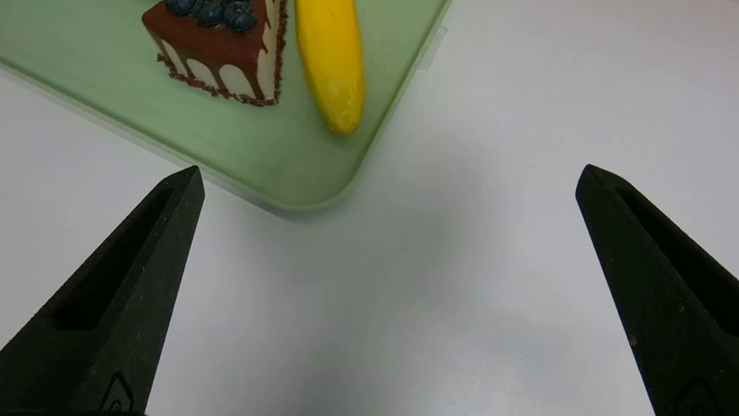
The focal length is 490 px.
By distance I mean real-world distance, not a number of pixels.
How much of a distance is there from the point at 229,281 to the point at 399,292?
91 mm

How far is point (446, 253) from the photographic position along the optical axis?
25.9 centimetres

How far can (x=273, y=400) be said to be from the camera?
244mm

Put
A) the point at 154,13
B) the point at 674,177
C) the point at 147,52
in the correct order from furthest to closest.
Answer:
the point at 147,52 > the point at 674,177 > the point at 154,13

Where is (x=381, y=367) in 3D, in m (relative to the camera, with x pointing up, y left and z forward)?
(-0.080, -0.006, 0.246)

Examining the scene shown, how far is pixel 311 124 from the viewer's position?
0.274 meters

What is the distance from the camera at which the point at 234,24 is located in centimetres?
23.4

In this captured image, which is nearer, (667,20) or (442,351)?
(442,351)

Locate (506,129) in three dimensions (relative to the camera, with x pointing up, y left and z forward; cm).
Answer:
(4.3, -7.6, 27.4)

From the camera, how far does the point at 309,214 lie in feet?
0.868

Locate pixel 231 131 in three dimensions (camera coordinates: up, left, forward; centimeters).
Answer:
(4.4, 7.9, 27.4)

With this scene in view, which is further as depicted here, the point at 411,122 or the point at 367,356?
the point at 411,122

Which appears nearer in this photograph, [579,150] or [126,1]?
[579,150]

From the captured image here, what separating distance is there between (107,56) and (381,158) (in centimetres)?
17.8

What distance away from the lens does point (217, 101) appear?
0.279m

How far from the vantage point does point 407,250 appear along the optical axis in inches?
10.22

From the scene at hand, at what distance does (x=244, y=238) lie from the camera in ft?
0.861

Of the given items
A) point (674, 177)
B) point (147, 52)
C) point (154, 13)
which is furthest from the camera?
point (147, 52)

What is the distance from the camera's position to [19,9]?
0.296m

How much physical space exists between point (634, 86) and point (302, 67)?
185mm

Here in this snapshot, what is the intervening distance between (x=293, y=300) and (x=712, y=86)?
0.850 ft

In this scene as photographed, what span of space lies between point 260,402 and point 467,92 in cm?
20.1

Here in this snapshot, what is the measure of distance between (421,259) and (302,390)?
0.090 m
